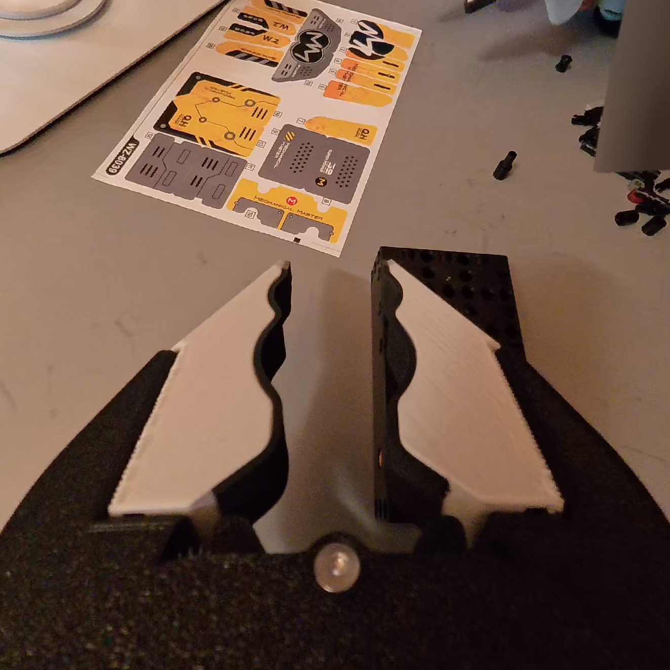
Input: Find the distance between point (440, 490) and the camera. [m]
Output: approx. 0.068 meters
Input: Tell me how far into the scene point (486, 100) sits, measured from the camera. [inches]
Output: approx. 9.6 inches
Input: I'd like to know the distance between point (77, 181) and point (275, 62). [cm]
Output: approx. 13.6 centimeters
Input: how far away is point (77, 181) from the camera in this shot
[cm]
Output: approx. 19.7 centimeters
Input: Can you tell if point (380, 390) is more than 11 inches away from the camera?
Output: no
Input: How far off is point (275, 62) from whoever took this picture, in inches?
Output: approx. 9.5 inches
